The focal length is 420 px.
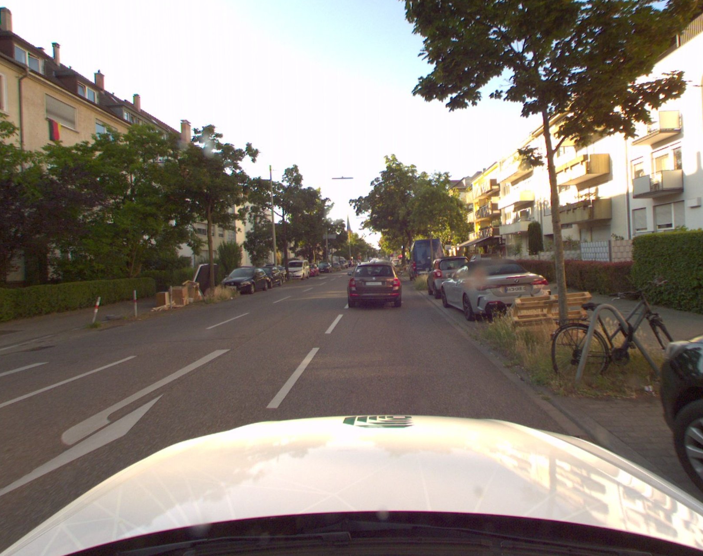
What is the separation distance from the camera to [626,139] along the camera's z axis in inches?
242

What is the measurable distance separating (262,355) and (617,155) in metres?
25.5

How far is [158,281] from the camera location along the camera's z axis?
23.4m

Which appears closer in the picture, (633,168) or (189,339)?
(189,339)

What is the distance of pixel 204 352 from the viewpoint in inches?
298

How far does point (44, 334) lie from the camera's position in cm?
1170

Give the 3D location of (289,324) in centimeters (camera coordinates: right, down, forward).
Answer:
(-147, 110, 1034)

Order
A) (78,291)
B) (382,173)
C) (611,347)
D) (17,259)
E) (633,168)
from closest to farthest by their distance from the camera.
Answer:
1. (611,347)
2. (17,259)
3. (78,291)
4. (633,168)
5. (382,173)

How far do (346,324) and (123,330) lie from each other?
6.43 m

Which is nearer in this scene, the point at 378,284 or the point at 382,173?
the point at 378,284

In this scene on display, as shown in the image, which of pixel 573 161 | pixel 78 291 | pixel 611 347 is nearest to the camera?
pixel 611 347

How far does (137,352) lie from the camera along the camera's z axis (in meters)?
7.98

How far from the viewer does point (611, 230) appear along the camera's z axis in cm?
2506

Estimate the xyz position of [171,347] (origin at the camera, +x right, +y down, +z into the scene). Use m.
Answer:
(-3.45, 1.31, 8.39)

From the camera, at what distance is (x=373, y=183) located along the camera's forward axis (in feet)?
131

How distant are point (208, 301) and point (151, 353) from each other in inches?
446

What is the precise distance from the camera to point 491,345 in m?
6.95

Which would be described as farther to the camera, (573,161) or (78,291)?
(573,161)

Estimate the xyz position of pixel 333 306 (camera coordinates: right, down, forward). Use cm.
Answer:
(-55, 91, 1404)

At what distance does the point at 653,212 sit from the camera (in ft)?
68.7

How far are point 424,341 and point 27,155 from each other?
14.0m

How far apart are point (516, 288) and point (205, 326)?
774cm

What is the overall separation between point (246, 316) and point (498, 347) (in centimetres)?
822
